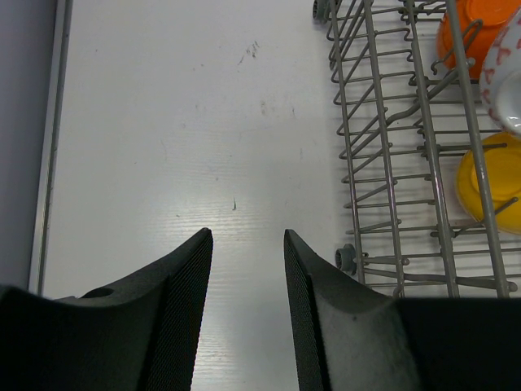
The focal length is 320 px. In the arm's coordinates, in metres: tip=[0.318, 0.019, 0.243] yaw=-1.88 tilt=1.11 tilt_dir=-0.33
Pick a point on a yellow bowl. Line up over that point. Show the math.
Yellow bowl: pixel (503, 160)
Where the gripper would land: (244, 257)
Offset right in the image: about 0.245 m
Offset up in the image: about 0.089 m
Image right, in the arm's axes = (cos(yaw), sin(yaw)) = (cos(-1.88), sin(-1.88)) = (-0.304, -0.953)
Image up, in the arm's axes = (-sin(yaw), cos(yaw)) = (0.953, -0.304)
Move = offset right * image right + offset up * image up = 0.245 * (-0.304, -0.953) + 0.089 * (0.953, -0.304) = (0.010, -0.261) m
Target = tip + move = (0.318, 0.019) + (0.010, -0.261) = (0.328, -0.242) m
Distance to move = sqrt(0.010^2 + (-0.261)^2) = 0.261 m
Lined up to begin with (within 0.02 m)? 0.261 >= 0.02, so no
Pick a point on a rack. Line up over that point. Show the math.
Rack: pixel (405, 140)
Where the gripper would land: (244, 257)
Offset right in the image: about 0.207 m
Offset up in the image: about 0.152 m
Image right, in the arm's axes = (cos(yaw), sin(yaw)) = (cos(-1.88), sin(-1.88)) = (-0.304, -0.953)
Image up, in the arm's axes = (-sin(yaw), cos(yaw)) = (0.953, -0.304)
Move = offset right * image right + offset up * image up = 0.207 * (-0.304, -0.953) + 0.152 * (0.953, -0.304) = (0.082, -0.243) m
Target = tip + move = (0.318, 0.019) + (0.082, -0.243) = (0.400, -0.224) m
Distance to move = sqrt(0.082^2 + (-0.243)^2) = 0.256 m
Lined up to begin with (within 0.02 m)? 0.256 >= 0.02, so no
